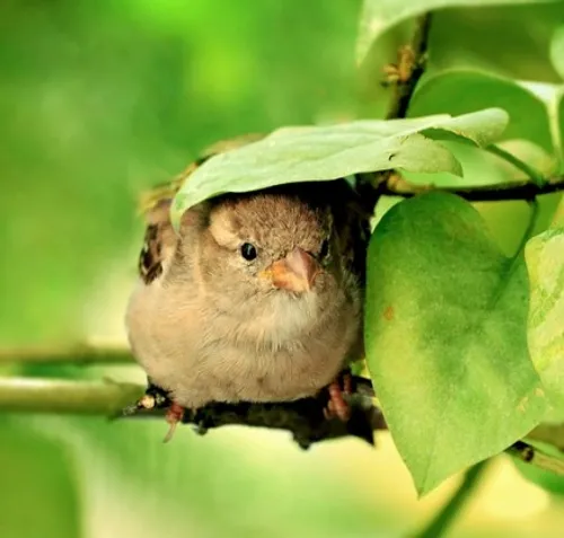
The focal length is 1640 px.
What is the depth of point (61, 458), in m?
0.579
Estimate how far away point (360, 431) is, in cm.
45.3
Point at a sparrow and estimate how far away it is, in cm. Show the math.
Position in the image: (252, 297)
Endpoints: (139, 362), (367, 227)
Span in the image = sqrt((367 - 139)**2 + (362 - 227)**2) = 265 px
Real span ~ 7.4 cm
Depth = focal length * real span / span in the image = 1640 * 7.4 / 265 = 45.8 cm
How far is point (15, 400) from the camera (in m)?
0.514
